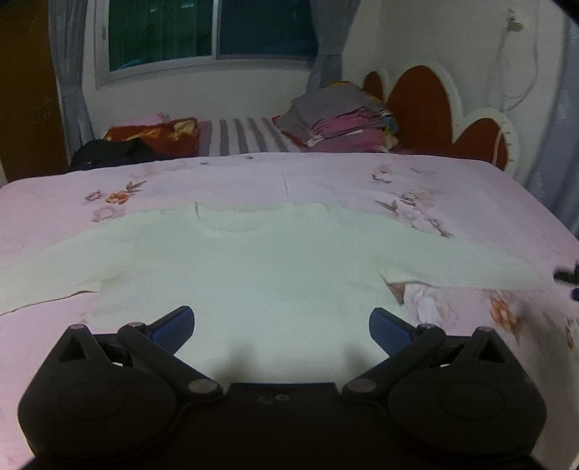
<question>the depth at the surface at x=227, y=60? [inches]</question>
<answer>59.0</answer>
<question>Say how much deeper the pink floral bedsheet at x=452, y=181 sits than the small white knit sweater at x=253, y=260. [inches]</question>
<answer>10.0</answer>
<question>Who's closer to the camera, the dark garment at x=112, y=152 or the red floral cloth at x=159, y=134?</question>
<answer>dark garment</answer>
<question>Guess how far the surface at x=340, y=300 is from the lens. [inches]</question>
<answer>12.0</answer>
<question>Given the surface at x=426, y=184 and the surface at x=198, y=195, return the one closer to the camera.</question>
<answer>surface at x=198, y=195</answer>
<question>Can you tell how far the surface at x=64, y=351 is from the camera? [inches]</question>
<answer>2.5</answer>
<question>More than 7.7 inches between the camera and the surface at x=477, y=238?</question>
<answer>yes</answer>
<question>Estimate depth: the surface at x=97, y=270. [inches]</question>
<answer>11.9</answer>
